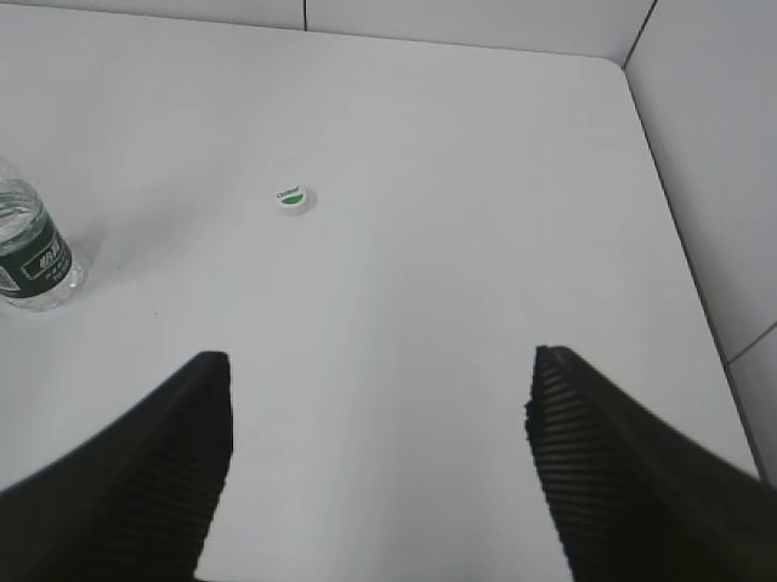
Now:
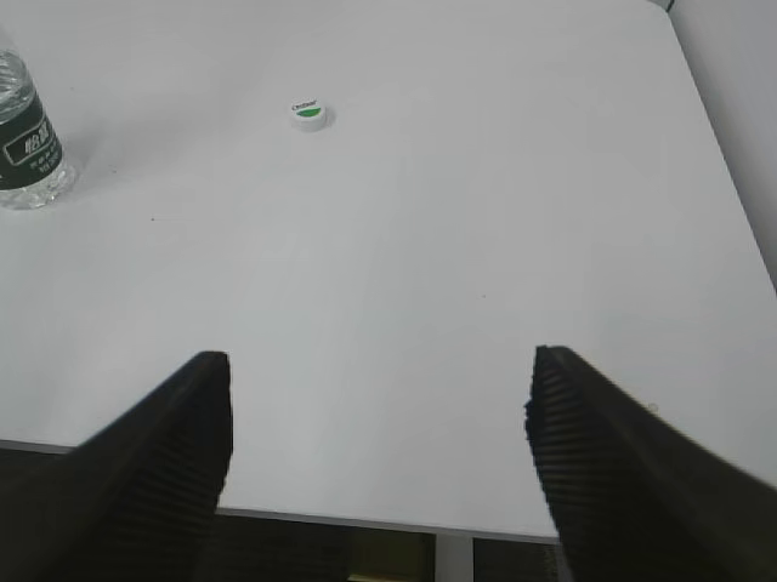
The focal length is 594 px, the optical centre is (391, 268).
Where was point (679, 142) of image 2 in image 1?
[630, 203]
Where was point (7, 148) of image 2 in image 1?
[25, 267]
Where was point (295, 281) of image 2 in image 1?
[286, 364]
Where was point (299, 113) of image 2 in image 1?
[283, 201]
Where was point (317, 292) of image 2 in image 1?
[305, 374]
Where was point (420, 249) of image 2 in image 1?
[397, 325]
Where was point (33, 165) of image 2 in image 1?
[48, 276]
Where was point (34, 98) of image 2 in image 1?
[46, 222]
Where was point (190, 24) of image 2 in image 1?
[179, 113]
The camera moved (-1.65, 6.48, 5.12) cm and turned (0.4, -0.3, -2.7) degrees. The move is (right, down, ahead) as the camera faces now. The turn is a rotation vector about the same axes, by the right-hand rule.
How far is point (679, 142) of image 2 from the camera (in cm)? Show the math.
In image 1: (630, 203)
Lens distortion: small
With the camera's turn undone = (630, 203) rotated by (-0.4, 0.3, 2.7) degrees = (636, 218)
Disparity in y = 218 - 142 = 76 px
Pixels from centre = 218 - 268 = -50 px
Depth = (focal length · move down - pixels from centre · move ahead) / disparity = (594 · 6.48 - (-50) · 5.12) / 76 = (3849.12 - (-256)) / 76 = 4105.12 / 76 = 54.0 cm
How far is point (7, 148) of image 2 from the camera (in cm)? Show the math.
In image 1: (25, 267)
Lens distortion: small
With the camera's turn undone = (25, 267) rotated by (-0.4, 0.3, 2.7) degrees = (30, 254)
Disparity in y = 254 - 148 = 106 px
Pixels from centre = 254 - 268 = -14 px
Depth = (focal length · move down - pixels from centre · move ahead) / disparity = (594 · 6.48 - (-14) · 5.12) / 106 = (3849.12 - (-71.68)) / 106 = 3920.8 / 106 = 37.0 cm
